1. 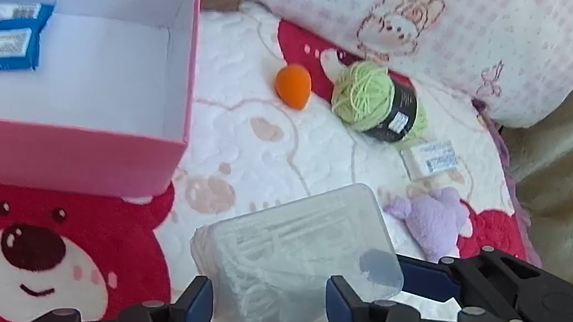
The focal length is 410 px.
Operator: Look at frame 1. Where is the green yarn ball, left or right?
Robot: right
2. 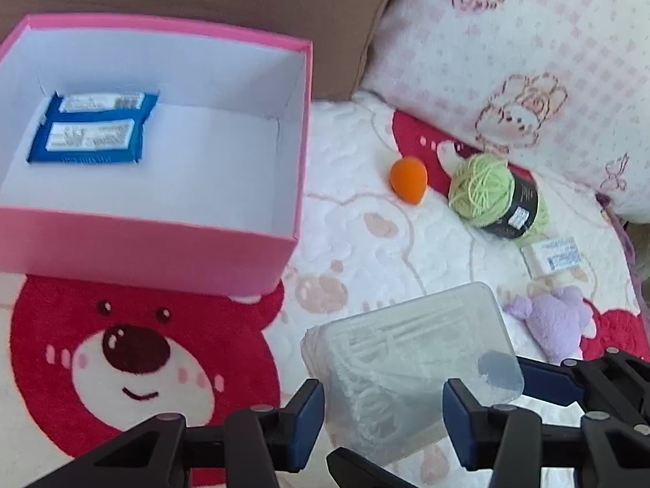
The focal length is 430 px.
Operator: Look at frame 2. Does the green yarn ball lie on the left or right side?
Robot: right
